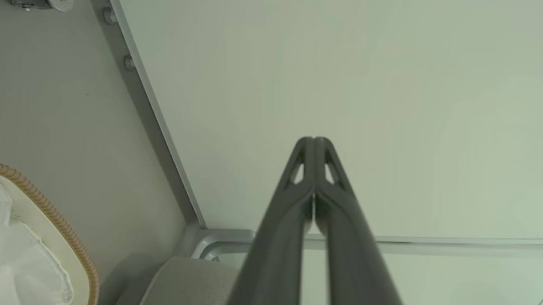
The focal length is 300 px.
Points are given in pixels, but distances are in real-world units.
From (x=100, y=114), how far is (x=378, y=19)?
60.7cm

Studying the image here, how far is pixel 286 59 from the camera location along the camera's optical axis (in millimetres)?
587

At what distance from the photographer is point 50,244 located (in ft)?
1.43

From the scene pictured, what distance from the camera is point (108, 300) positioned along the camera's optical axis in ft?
2.28

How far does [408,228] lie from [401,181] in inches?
7.11

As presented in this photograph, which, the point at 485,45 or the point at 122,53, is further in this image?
the point at 122,53

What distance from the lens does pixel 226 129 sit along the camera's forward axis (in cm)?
72.7

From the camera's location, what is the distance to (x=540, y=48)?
0.44 meters

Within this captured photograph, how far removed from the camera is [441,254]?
77.1 centimetres

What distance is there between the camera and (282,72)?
23.85 inches

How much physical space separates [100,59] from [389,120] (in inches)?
25.35

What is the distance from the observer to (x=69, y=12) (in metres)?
0.57

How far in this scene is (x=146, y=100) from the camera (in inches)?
31.57

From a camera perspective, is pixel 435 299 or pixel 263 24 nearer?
pixel 263 24

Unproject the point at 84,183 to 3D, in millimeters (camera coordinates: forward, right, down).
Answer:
(633, -372, 61)

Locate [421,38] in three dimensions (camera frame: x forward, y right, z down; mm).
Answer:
(495, 278, -212)

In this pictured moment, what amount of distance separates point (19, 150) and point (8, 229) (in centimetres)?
16.0

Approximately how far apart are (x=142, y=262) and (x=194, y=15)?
624mm

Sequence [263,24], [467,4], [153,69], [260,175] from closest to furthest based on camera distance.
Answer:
[467,4] → [263,24] → [153,69] → [260,175]

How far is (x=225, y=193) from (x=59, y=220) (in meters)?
0.48

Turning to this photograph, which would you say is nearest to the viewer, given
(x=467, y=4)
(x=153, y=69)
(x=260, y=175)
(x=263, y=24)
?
(x=467, y=4)

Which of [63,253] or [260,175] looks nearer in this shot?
[63,253]

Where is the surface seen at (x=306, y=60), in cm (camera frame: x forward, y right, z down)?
(58.0, 7.3, -19.0)
